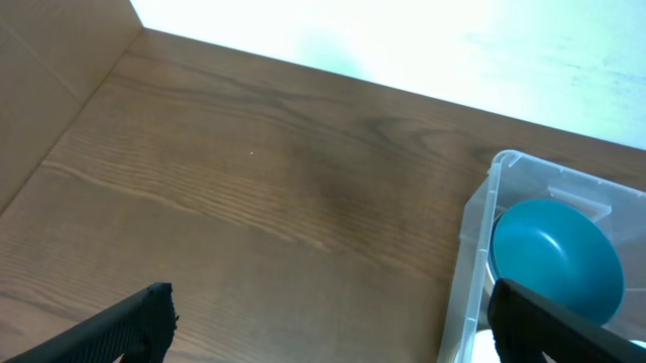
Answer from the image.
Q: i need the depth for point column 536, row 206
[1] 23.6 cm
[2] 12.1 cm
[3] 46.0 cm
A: 3
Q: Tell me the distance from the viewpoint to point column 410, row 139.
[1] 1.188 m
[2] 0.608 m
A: 2
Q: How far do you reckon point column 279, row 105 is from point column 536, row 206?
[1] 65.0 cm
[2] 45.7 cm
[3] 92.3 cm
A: 2
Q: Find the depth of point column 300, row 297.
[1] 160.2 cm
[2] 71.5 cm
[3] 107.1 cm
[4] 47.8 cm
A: 4
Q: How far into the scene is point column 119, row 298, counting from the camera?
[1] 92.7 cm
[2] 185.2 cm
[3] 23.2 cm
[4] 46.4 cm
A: 4
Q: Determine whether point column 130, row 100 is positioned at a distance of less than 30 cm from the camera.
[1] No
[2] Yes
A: 1
